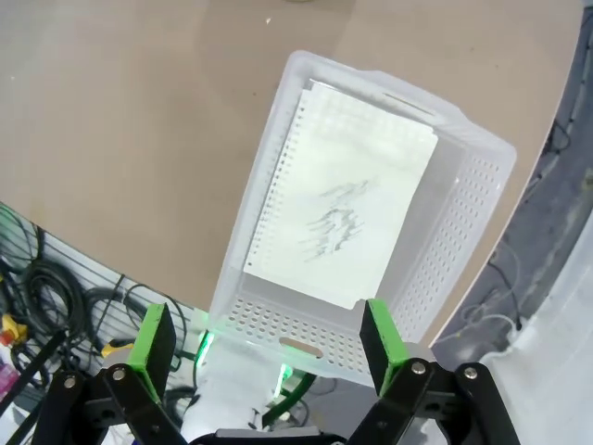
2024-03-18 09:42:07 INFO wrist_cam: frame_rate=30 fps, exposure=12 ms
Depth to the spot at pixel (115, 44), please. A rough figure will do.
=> The depth is 13 inches.
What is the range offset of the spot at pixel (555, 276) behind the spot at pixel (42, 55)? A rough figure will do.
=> Close to 37 inches.
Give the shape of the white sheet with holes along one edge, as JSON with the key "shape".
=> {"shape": "rectangle"}
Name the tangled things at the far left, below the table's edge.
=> Black cables
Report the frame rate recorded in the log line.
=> 30 fps
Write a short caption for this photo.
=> Gripper above a basket holding paper
